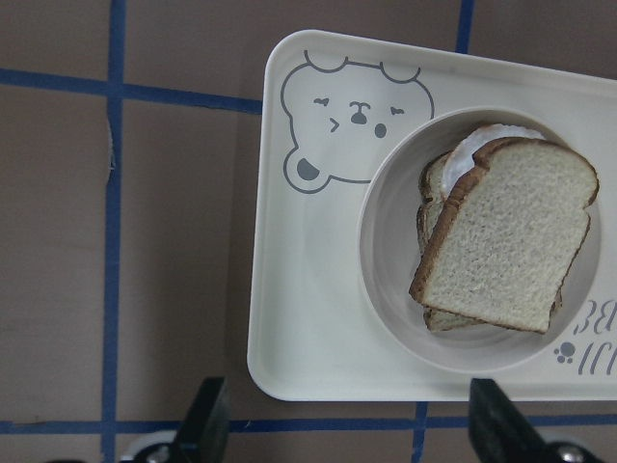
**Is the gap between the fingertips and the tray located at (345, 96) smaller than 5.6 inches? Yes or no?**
no

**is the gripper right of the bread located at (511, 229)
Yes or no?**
no

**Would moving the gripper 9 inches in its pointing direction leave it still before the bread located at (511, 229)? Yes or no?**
no

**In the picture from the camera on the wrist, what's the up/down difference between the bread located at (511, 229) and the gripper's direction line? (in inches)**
up 2 inches

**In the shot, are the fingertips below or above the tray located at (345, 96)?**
below

